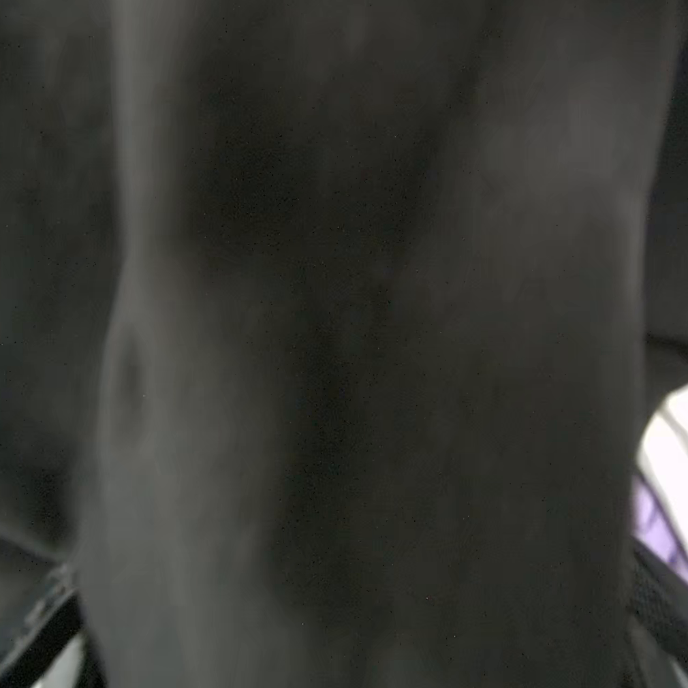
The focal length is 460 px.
How far is the small lilac cloth at (652, 514) beyond where the jaws currently end, along the gripper axis?
A) 107 millimetres
B) 338 millimetres
C) 61 millimetres
D) 190 millimetres
C
how much left or right till im lined up with the small lilac cloth at (652, 514)
A) right: 119 millimetres
B) left: 119 millimetres
A
